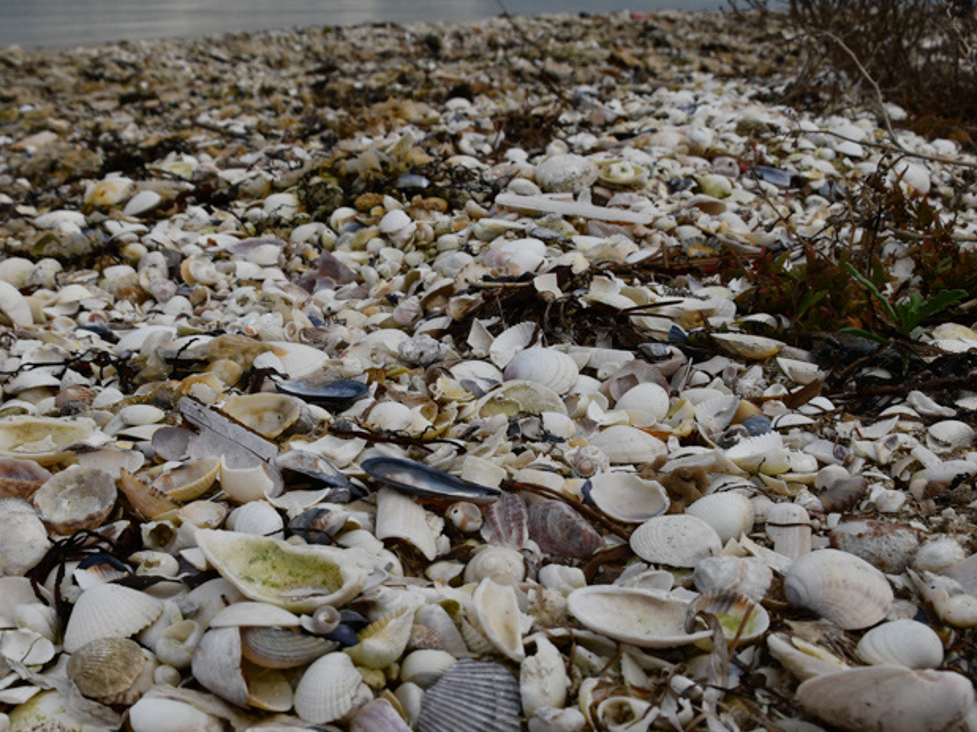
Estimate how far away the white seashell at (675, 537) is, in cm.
42.0
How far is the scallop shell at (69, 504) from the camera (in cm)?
44.9
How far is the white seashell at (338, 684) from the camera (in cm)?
35.6
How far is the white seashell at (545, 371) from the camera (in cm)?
55.3
